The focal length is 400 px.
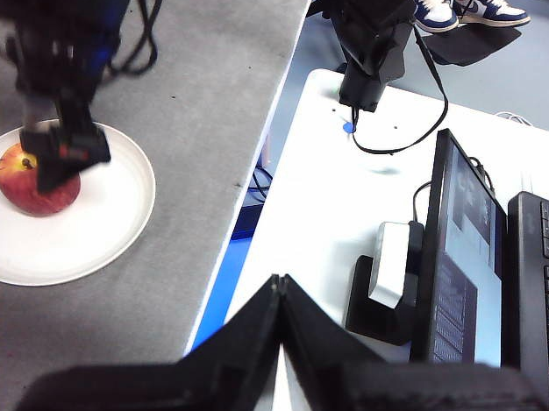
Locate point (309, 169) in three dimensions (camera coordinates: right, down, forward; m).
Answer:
(0.046, -0.047, 0.522)

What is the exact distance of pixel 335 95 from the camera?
0.591 m

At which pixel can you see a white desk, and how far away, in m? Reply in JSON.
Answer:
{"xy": [317, 216], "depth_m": 0.491}

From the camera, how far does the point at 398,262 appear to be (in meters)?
0.349

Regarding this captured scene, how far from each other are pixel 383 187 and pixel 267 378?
1.500ft

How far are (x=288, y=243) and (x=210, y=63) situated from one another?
0.975 ft

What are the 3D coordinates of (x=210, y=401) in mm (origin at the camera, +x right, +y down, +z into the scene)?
(-8, 25, 52)

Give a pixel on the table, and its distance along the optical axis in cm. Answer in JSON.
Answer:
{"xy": [196, 127], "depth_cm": 52.3}

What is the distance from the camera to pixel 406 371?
5.5 centimetres

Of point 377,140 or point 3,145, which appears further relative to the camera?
point 377,140

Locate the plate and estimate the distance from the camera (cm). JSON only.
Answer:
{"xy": [103, 233], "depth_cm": 42.9}

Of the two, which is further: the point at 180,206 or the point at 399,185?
the point at 399,185

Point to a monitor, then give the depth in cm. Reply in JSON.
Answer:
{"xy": [458, 259], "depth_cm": 37.0}

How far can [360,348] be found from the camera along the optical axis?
0.273ft

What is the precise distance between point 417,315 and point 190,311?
220 mm

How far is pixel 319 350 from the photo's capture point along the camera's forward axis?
8.2 cm

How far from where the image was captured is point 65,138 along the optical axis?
35.4 centimetres

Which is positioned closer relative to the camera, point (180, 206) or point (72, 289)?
point (72, 289)

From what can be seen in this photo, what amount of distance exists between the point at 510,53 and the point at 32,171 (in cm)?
207.8

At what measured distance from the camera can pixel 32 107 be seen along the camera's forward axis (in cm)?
34.2

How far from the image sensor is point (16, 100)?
1.642 feet

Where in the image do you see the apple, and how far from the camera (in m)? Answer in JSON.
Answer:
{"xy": [32, 183], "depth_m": 0.394}
